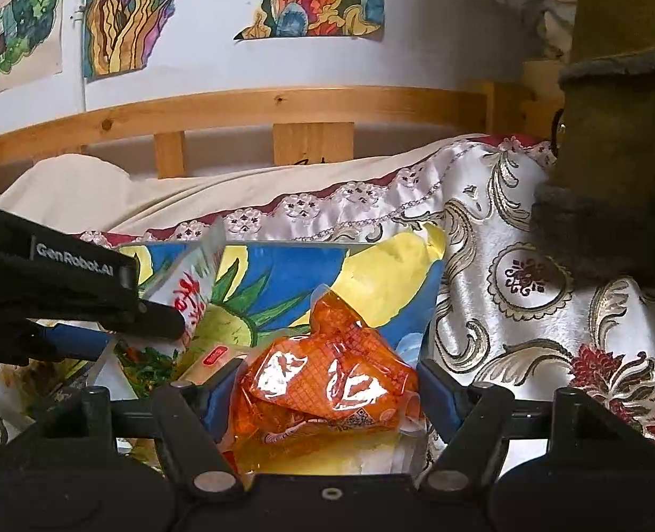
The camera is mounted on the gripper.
hey which is further back, the point at 411,330 or the point at 278,479
point at 411,330
How far from the camera would you say the point at 404,503 is? I need it in cm.
5.1
Along the viewing direction, how far away is the point at 117,347? I need it in cm.
17.5
